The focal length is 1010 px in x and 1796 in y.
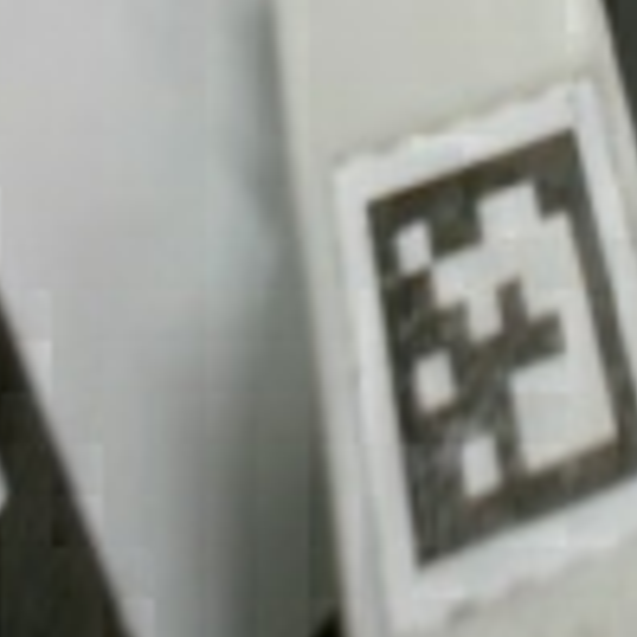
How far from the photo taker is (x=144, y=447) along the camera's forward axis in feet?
0.388

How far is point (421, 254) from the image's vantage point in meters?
0.088

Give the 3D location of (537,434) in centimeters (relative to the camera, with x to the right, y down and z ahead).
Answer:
(1.8, 0.5, 8.2)

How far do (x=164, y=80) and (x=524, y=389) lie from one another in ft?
0.214

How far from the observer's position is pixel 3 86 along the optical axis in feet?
0.442

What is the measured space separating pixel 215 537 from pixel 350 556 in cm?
3.6

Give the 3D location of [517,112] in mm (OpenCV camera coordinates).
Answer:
(18, -11, 91)

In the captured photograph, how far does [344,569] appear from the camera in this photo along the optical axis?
0.081 m

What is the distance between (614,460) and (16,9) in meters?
0.091

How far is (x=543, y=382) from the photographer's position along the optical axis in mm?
83

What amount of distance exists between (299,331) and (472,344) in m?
0.039

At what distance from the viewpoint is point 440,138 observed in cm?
9.2

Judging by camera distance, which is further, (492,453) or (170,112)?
(170,112)

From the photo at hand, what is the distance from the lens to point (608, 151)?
89 mm

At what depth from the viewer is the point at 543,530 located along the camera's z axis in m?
0.079

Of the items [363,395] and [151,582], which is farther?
[151,582]

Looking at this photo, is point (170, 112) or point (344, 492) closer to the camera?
point (344, 492)

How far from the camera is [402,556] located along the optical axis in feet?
0.262

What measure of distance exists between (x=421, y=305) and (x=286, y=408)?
0.034m

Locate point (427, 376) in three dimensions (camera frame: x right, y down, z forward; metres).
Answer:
(0.009, 0.003, 0.085)

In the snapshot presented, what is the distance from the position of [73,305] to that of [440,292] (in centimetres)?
5.4
